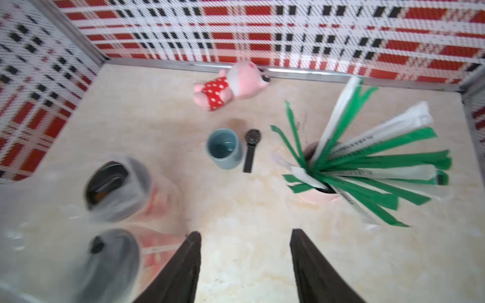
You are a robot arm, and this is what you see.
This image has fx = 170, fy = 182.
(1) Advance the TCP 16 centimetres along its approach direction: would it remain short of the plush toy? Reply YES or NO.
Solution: YES.
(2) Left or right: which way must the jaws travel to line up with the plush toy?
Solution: Left.
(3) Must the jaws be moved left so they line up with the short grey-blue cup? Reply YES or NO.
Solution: YES.
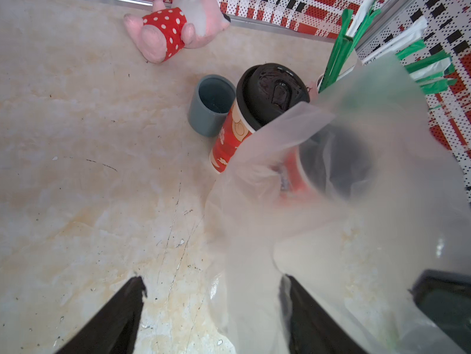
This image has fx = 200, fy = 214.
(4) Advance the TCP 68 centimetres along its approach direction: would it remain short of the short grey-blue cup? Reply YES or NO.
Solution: NO.
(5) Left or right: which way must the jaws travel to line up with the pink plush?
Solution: Left.
